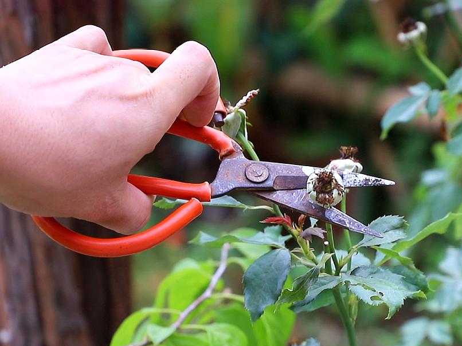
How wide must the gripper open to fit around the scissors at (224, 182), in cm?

8.2 centimetres.

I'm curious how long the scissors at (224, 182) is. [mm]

183 millimetres.

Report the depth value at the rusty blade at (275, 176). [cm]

50.2 centimetres.

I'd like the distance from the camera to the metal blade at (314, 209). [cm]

49.0 centimetres.

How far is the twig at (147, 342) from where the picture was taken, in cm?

55.4 centimetres.

